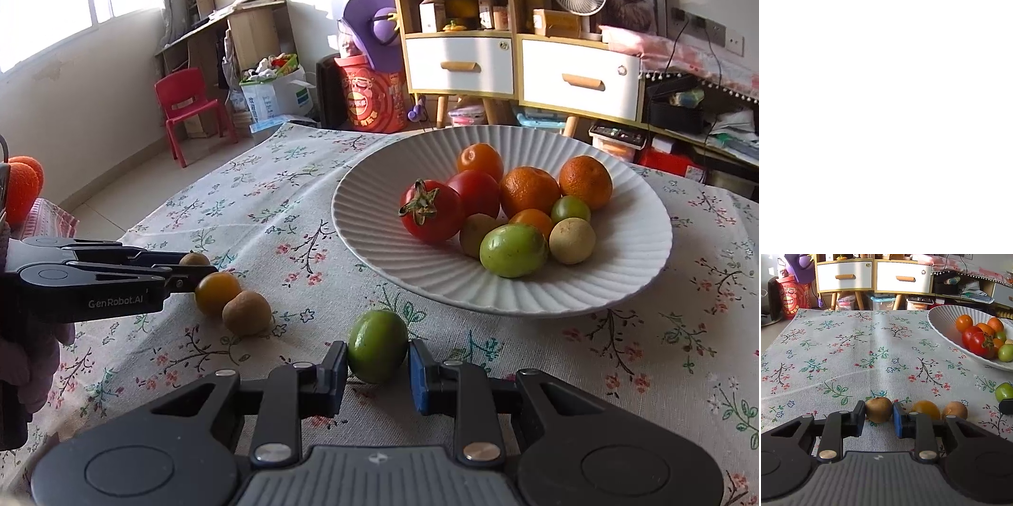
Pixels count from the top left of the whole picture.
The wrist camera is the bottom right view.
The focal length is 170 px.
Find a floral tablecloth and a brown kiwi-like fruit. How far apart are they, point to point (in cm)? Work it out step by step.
Floral tablecloth: at (838, 356), depth ≈ 23.0 cm
Brown kiwi-like fruit: at (879, 409), depth ≈ 13.4 cm
Offset across the image ≈ 7.4 cm
Depth offset = 23.0 - 13.4 = 9.6 cm
Distance = sqrt(offset across the image^2 + depth offset^2) = sqrt(7.4^2 + 9.6^2) = 12.1 cm
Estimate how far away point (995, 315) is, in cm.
111.9
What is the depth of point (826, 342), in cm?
26.3
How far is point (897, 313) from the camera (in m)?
0.361
